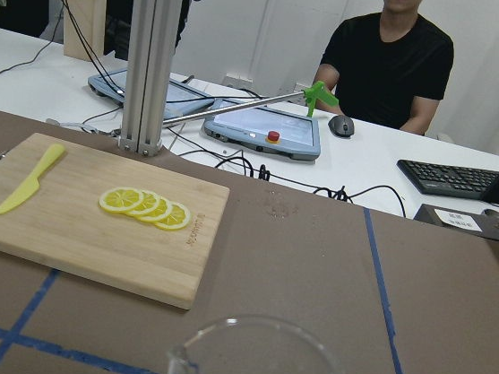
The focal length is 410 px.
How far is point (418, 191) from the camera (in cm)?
101.7
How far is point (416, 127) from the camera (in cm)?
155.6
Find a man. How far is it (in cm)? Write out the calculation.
Location: (386, 62)
Endpoints: (337, 29), (452, 58)
Size in pixels = sqrt((452 - 337)^2 + (58 - 29)^2) = 119 px
Actual size ≈ 43.5 cm
Depth = focal length * actual size / size in pixels = 410 * 43.5 / 119 = 149.9 cm
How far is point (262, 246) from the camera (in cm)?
57.7
